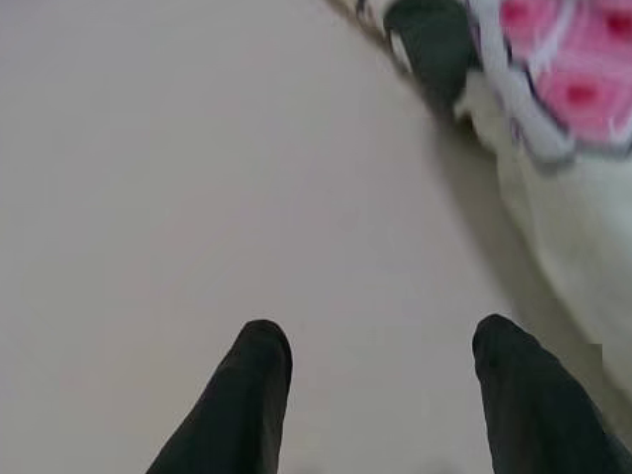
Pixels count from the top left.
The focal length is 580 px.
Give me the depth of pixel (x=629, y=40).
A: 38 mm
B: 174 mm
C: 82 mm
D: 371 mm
B
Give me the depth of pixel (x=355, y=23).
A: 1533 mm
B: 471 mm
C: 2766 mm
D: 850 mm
B
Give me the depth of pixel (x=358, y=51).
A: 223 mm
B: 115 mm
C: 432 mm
C
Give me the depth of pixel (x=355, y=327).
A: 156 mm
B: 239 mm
B
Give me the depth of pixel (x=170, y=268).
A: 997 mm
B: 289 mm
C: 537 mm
B
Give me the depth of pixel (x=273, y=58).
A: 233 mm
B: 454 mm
B
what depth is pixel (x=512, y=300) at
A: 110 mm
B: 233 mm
B
